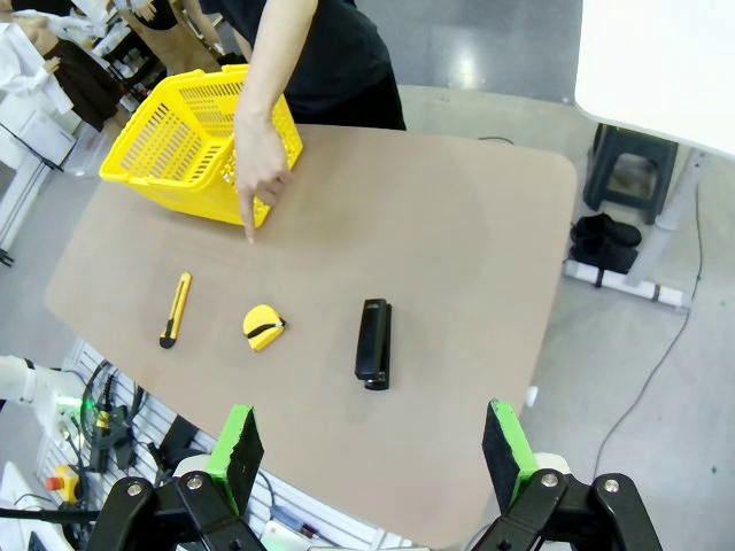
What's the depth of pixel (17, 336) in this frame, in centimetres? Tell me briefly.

Looking through the camera, pixel (17, 336) is about 242.1 centimetres away.

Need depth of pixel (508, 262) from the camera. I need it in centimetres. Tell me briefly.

The depth of pixel (508, 262) is 55.2 centimetres.

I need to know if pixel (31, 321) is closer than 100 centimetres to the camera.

no

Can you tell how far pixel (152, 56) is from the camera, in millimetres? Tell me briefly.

From where the picture was taken, pixel (152, 56) is about 2454 millimetres away.

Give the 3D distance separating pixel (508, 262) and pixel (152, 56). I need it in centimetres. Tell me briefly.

The actual distance between pixel (508, 262) and pixel (152, 56) is close to 308.5 centimetres.

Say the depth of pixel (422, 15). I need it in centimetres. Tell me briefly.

Pixel (422, 15) is at a depth of 227.6 centimetres.

